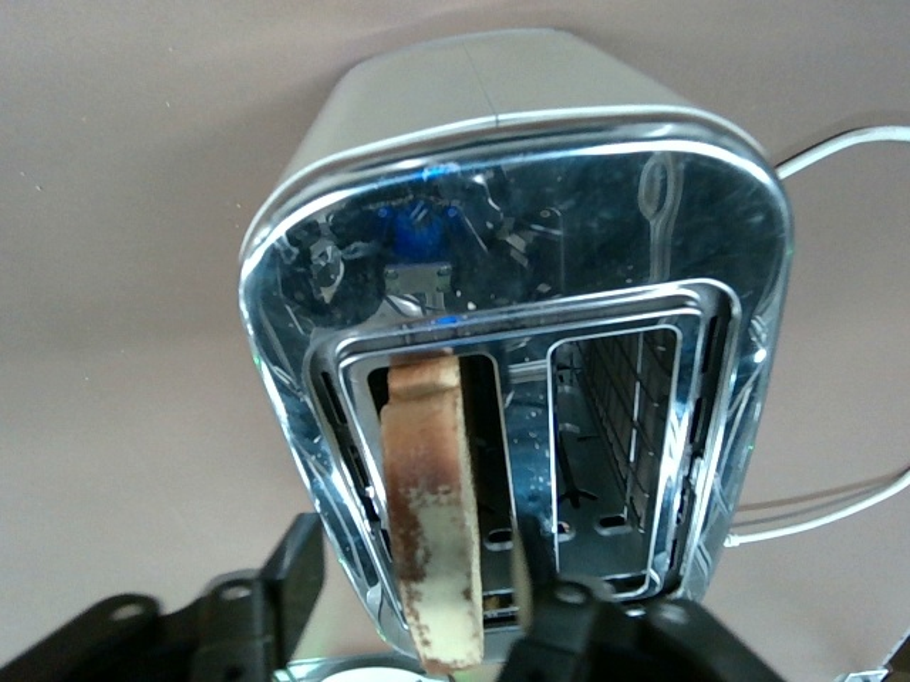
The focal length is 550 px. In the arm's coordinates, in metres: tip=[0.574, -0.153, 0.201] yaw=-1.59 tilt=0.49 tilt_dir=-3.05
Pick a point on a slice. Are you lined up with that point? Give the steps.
Slice: at (421, 588)
Going straight down, the gripper lands at: (422, 543)
Error right in the image ≈ 0.000 m
Error up in the image ≈ -0.003 m
Image right, in the arm's axes = (cos(yaw), sin(yaw)) = (cos(-1.59), sin(-1.59)) = (-0.019, -1.000)
Image up, in the arm's axes = (-sin(yaw), cos(yaw)) = (1.000, -0.019)
Move = error right × image right + error up × image up = 0.000 × (-0.019, -1.000) + (-0.003) × (1.000, -0.019) = (-0.003, 0.000) m
Target = tip + move = (0.574, -0.153) + (-0.003, 0.000) = (0.571, -0.153) m
Length of the move = √((-0.003)² + 0.000²) = 0.003 m
Lined up (within 0.02 m)? 0.003 < 0.02, so yes
